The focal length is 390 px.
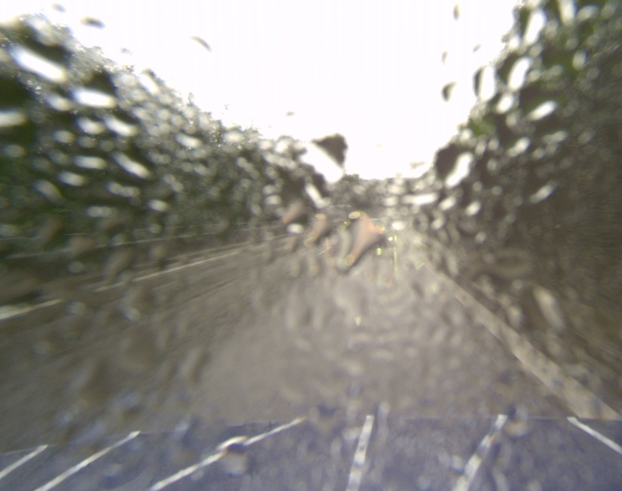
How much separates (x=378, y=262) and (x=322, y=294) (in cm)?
812

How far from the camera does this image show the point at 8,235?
1599 cm

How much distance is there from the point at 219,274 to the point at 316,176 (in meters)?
65.2

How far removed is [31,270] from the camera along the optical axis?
10.3 m

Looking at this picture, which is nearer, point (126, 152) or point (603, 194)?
point (603, 194)

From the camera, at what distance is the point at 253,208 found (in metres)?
45.6

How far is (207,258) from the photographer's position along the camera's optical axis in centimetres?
1721

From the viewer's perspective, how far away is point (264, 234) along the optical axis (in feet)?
90.4

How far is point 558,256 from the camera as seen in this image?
20.6ft

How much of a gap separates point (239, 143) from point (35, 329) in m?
45.3

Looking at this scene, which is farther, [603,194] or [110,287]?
[110,287]

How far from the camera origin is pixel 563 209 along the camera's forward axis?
6508 millimetres

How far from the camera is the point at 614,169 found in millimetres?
5095

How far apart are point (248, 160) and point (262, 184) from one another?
7100 millimetres

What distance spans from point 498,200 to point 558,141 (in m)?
3.42

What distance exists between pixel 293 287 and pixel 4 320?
5.27m

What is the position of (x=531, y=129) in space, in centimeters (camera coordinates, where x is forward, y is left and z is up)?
(906, -560, 293)

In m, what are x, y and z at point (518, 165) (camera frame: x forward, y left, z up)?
(9.43, -5.43, 2.07)

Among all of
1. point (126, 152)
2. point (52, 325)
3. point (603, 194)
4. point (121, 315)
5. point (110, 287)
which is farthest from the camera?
point (126, 152)

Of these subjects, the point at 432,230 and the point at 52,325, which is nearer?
the point at 52,325

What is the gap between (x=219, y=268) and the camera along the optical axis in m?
13.9

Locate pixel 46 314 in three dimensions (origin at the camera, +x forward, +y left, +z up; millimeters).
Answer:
(8240, 4776, -1243)

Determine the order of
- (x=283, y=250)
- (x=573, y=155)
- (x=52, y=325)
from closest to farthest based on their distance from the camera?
(x=573, y=155)
(x=52, y=325)
(x=283, y=250)
